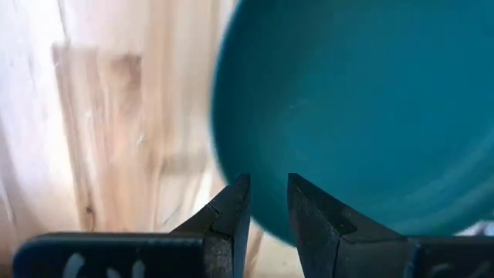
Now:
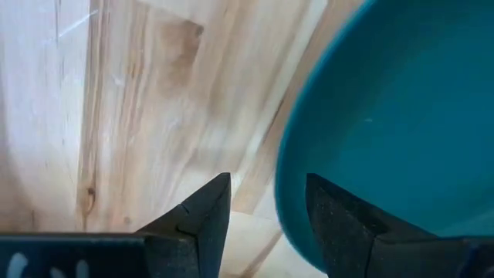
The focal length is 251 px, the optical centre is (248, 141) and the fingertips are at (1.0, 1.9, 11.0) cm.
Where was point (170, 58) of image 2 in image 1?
[122, 86]
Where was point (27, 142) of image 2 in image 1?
[31, 177]
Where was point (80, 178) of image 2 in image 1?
[78, 200]
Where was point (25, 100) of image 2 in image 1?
[23, 140]
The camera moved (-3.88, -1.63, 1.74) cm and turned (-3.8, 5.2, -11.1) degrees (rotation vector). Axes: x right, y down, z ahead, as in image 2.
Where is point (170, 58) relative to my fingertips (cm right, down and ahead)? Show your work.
In image 1: (122, 86)
Lens distortion: small
Without the rotation = (122, 86) rotated by (3.8, -5.2, 11.1) degrees = (105, 38)
Shift in x = 105 − 170 = -65 px
Pixels from centre = 105 − 248 = -143 px
Depth = (focal length × move right − pixels from centre × move ahead) / shift = (251 × (-3.88) − (-143) × 1.74) / (-65) = (-973.88 − (-248.82)) / (-65) = -725.06 / (-65) = 11.2 cm
Right of the camera = (x − centre x) × depth / focal length = (170 − 248) × 11.2 / 251 = -3.5 cm
Down from the camera = (y − centre y) × depth / focal length = (58 − 141) × 11.2 / 251 = -3.7 cm
From the fingertips = (right, down, depth) − fingertips = (-3.5, -3.7, 11.2) − (1.0, 1.9, 11.0) = (-4.5, -5.6, 0.2) cm
Between the fingers? no
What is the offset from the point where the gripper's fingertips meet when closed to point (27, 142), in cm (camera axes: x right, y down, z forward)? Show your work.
In image 1: (31, 177)
Lens distortion: small
Without the rotation = (31, 177) rotated by (3.8, -5.2, 11.1) degrees = (-13, 114)
Shift in x = -13 − 27 = -40 px
Pixels from centre = -13 − 248 = -261 px
Depth = (focal length × move right − pixels from centre × move ahead) / shift = (251 × (-3.88) − (-261) × 1.74) / (-40) = (-973.88 − (-454.14)) / (-40) = -519.74 / (-40) = 13.0 cm
Right of the camera ≈ -11.6 cm
Down from the camera ≈ 0.1 cm
From the fingertips = (right, down, depth) − fingertips = (-11.6, 0.1, 13.0) − (1.0, 1.9, 11.0) = (-12.6, -1.8, 2.0) cm
Between the fingers? no
